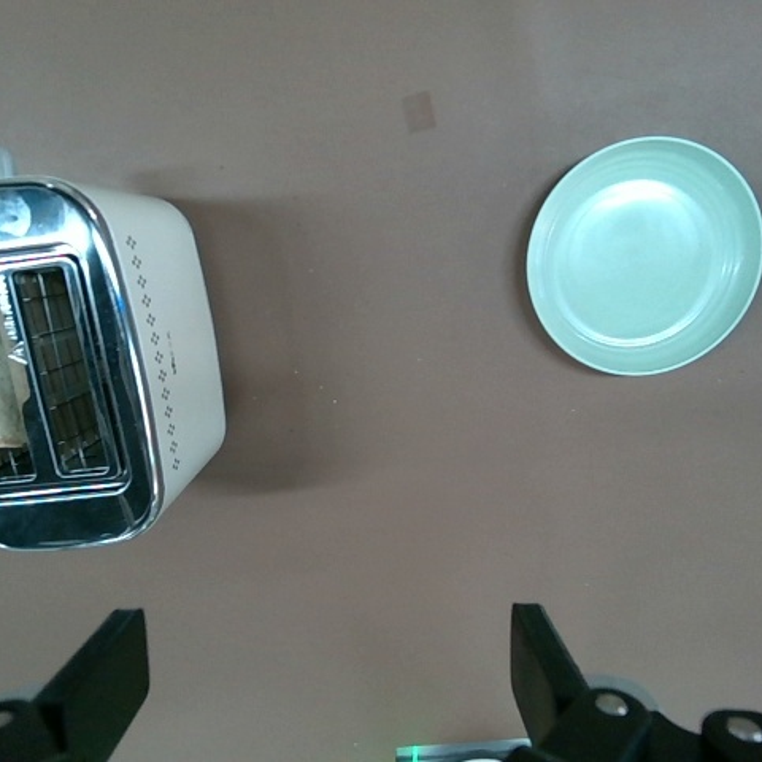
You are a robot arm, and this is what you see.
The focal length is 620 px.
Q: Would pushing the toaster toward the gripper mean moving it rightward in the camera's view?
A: yes
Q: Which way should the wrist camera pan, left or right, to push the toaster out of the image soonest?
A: right
